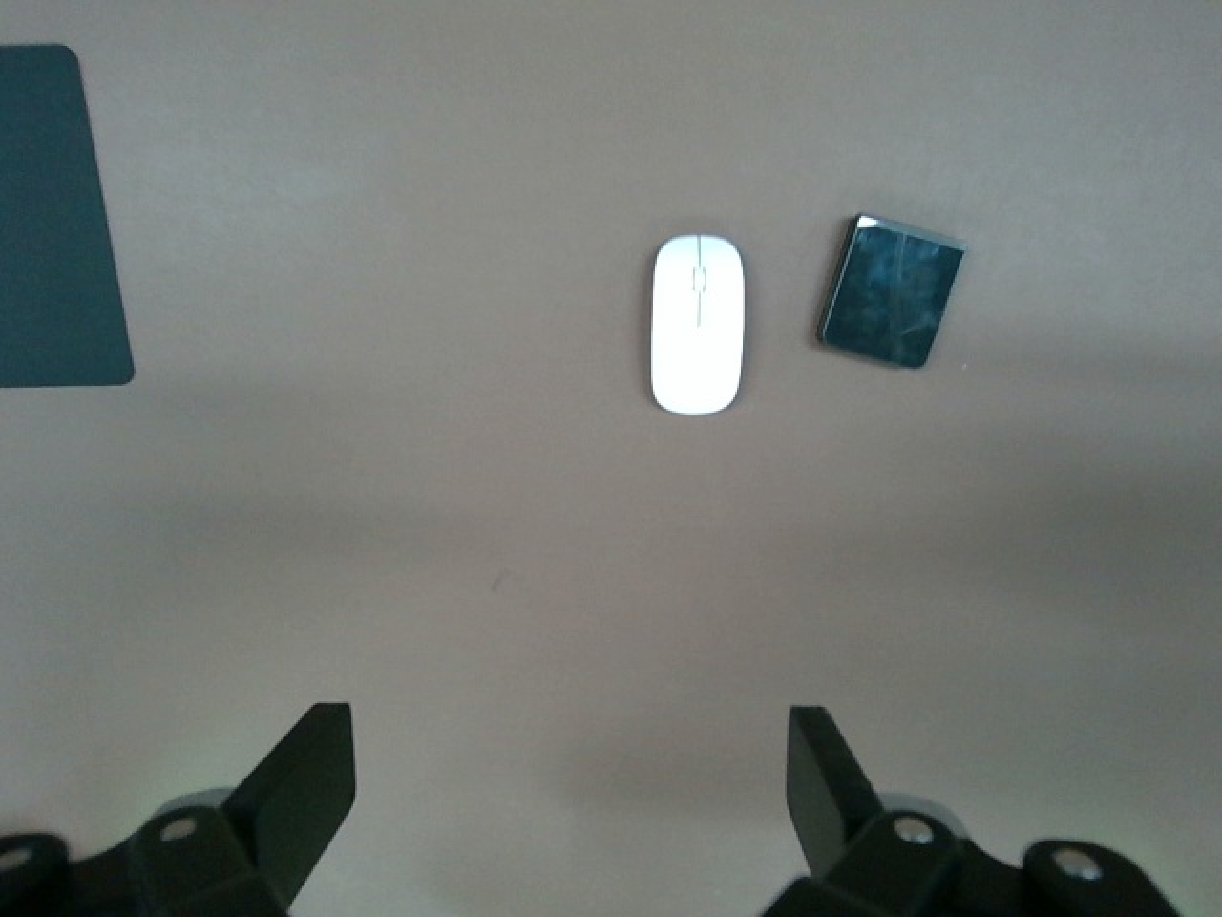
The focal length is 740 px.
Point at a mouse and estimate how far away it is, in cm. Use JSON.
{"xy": [697, 268], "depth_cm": 45.8}
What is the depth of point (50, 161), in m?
0.464
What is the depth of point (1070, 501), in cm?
50.9
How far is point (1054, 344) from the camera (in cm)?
48.5
